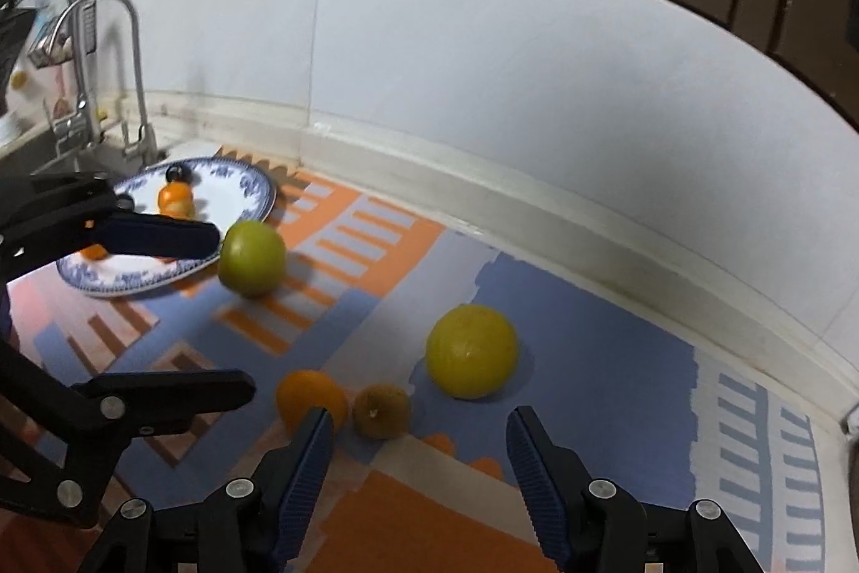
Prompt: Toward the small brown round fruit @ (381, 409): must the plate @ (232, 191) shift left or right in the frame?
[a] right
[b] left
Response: [a]

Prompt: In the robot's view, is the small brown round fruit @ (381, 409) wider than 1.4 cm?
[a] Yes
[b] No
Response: [a]

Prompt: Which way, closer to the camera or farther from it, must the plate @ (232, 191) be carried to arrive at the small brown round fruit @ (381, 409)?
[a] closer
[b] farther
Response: [a]

